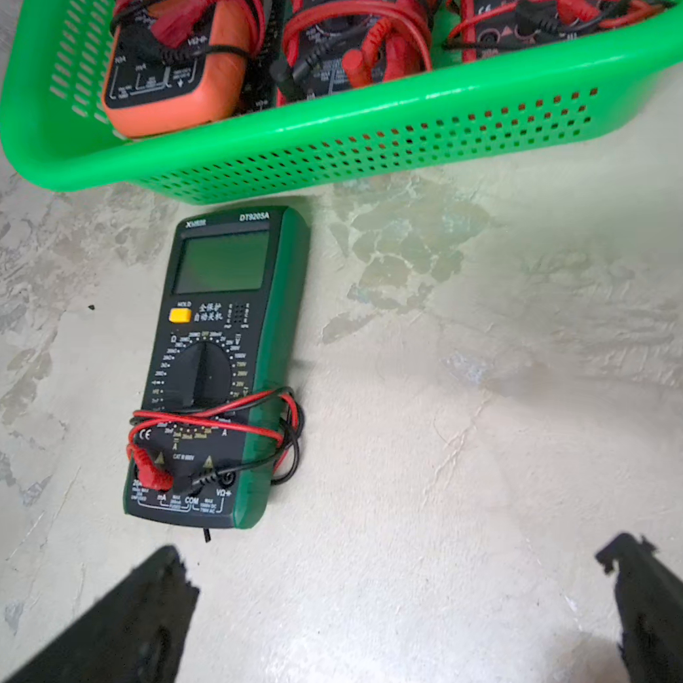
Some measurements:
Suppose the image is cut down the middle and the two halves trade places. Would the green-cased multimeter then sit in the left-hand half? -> no
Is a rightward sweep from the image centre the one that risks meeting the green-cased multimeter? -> no
